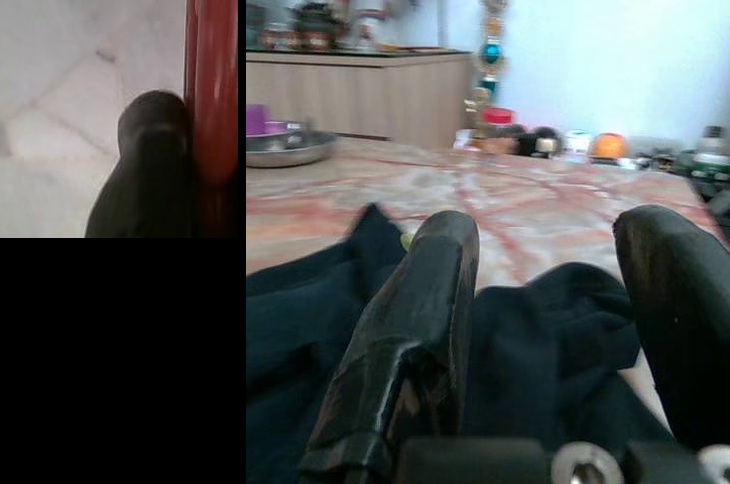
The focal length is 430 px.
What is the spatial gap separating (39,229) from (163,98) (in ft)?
2.307

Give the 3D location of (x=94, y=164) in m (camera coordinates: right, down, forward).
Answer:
(-0.037, 0.071, 0.696)

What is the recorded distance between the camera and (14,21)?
2.206ft

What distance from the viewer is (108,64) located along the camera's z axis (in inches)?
25.70

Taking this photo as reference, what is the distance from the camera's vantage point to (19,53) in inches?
26.87

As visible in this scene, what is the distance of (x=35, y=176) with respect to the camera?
726 millimetres

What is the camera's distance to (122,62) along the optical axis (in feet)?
2.123

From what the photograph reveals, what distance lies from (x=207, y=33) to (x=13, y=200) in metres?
0.723

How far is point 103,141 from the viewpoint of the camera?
2.244 ft

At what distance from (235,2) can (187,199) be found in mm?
29

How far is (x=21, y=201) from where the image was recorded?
0.742m

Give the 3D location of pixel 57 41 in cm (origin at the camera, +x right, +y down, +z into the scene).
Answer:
(-9.4, -11.9, 66.4)

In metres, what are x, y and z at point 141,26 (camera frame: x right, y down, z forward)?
(0.034, -0.137, 0.627)

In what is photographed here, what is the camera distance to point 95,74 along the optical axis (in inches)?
26.05

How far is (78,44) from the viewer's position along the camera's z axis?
2.155 feet
